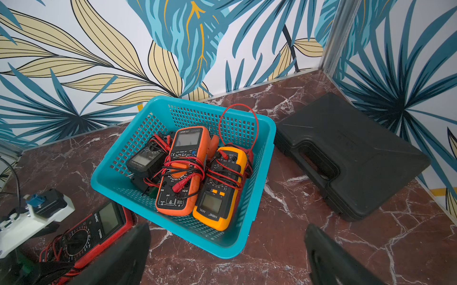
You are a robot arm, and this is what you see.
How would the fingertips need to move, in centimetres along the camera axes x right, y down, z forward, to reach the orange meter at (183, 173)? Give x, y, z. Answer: (-8.0, 0.9, 21.5)
